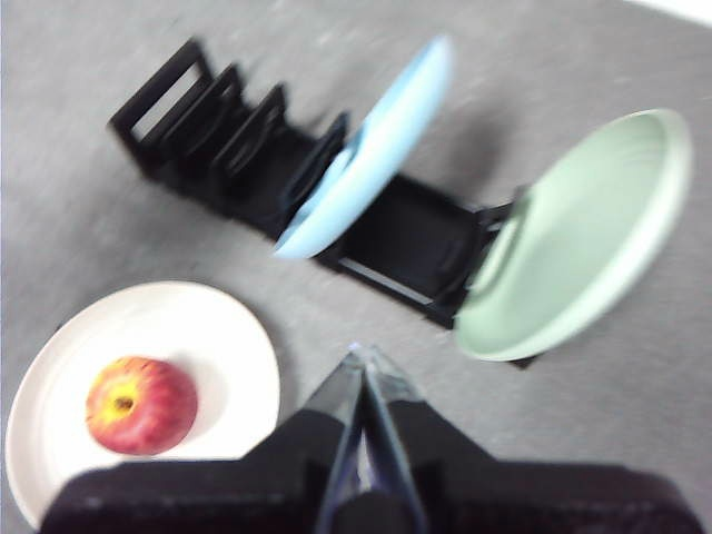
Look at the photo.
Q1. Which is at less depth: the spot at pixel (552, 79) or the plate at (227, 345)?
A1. the plate at (227, 345)

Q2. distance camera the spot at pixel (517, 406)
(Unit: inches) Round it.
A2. 16 in

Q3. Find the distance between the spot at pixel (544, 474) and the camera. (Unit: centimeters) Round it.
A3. 6 cm

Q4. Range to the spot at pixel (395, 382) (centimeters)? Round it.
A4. 11 cm

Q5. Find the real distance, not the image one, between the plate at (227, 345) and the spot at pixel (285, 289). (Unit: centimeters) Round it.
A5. 7 cm

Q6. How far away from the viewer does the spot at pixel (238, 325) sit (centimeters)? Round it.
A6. 42 cm

